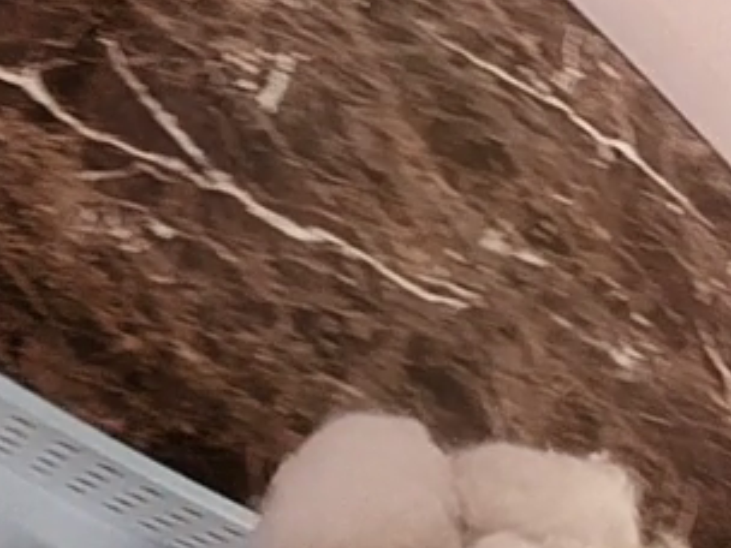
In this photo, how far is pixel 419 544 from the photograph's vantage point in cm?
10.7

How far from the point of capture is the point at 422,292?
422 millimetres

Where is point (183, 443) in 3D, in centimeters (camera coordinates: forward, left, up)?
(33.0, 7.5, -6.9)

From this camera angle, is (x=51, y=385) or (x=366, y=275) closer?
(x=51, y=385)

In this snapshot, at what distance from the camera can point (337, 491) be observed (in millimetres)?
116

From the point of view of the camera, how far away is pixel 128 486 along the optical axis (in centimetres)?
25.1

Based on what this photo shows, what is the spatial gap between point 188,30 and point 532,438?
10.85 inches

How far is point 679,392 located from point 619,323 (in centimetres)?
6.7

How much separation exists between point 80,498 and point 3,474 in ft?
0.10

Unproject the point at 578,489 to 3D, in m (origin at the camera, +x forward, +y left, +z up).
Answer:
(0.115, -0.030, -0.032)

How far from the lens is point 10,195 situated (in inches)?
12.67

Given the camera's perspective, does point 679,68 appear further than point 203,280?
Yes

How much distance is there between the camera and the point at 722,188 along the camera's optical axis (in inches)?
24.34

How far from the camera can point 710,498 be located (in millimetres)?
490

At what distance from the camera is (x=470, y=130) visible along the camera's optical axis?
479 mm

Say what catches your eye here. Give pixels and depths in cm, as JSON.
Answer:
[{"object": "fluffy white ornament", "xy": [450, 532], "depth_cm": 10.8}]

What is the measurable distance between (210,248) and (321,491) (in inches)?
10.19

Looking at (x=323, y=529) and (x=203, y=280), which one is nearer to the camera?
(x=323, y=529)
